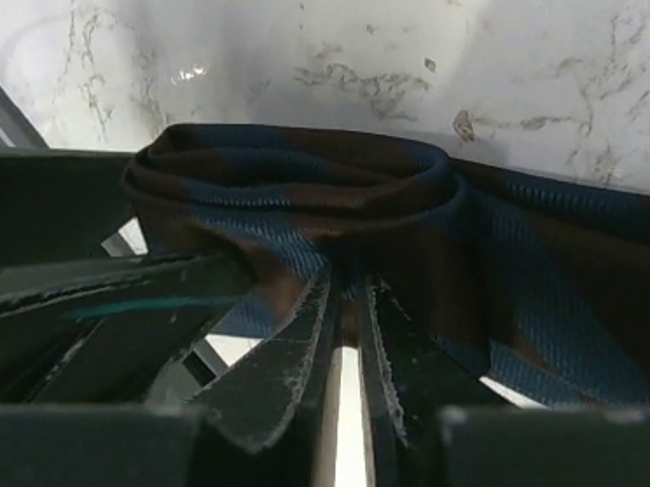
Query: I'd like the distance from the camera to point (331,98). In mm, please. Leave out the unit.
Result: 161
Query: Depth estimate for point (69,35), please. In mm, please. Leave out the unit.
Result: 245
Query: From the camera's point of view, is point (70,11) more than 200 mm away?
Result: yes
Query: In terms of depth, which comes first from the camera: point (259,430) or point (539,65)?
Result: point (259,430)
Query: How far is point (163,28) from me, looking through this camera? In mm, please. Leave out the unit.
Result: 199
Query: Please give distance of point (259,430) from point (163,28). In mm, please. Leave out the unit.
Result: 156
Query: Point (117,329) — depth? In mm, please. Leave out the unit.
Result: 149
